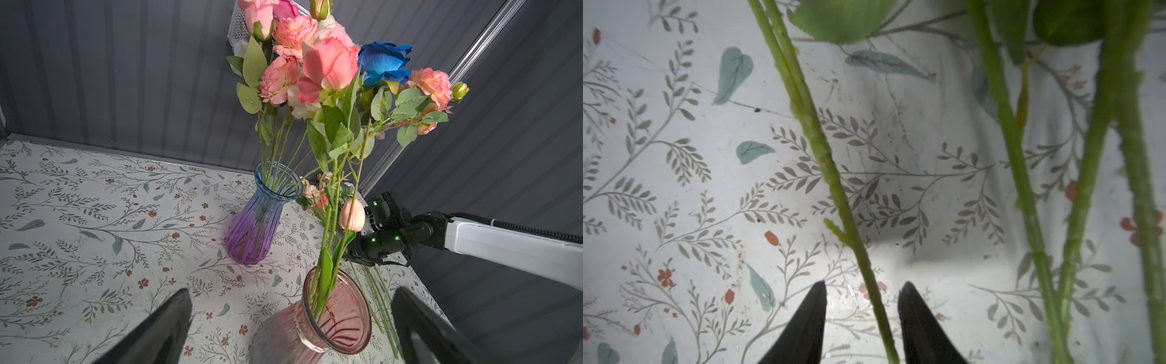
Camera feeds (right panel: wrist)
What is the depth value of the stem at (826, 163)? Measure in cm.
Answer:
10.9
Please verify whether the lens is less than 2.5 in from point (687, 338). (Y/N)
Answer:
N
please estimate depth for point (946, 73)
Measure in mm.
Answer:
95
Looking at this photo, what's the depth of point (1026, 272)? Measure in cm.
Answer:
10.1
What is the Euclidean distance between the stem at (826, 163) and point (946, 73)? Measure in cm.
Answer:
7.2
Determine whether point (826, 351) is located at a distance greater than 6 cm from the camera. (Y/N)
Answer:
Y
